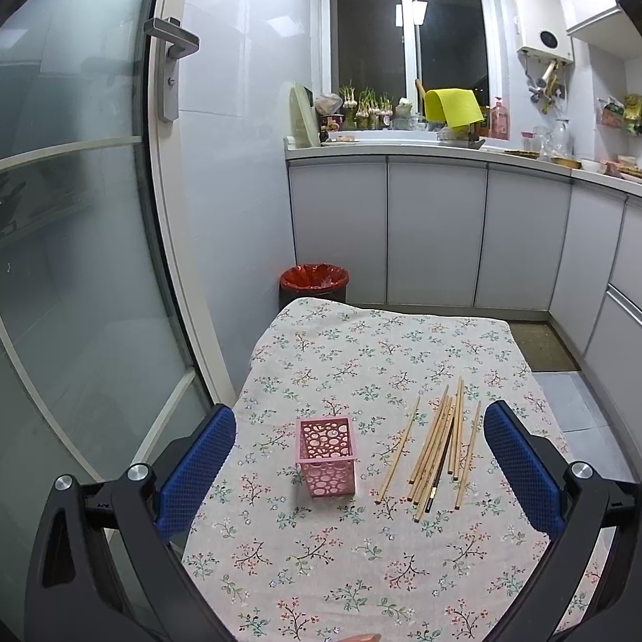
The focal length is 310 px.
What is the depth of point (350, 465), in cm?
36.5
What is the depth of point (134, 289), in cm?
32.4
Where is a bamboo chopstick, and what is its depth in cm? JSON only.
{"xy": [411, 414], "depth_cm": 53.9}
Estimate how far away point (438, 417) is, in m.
0.526
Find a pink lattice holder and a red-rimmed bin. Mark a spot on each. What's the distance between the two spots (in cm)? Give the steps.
Pink lattice holder: at (325, 445), depth ≈ 43.6 cm
Red-rimmed bin: at (322, 289), depth ≈ 105.7 cm
Difference across the image ≈ 30.5 cm
Depth difference = 105.7 - 43.6 = 62.1 cm
Distance = √(difference across the image² + depth difference²) = √(30.5² + 62.1²) = 69.2 cm
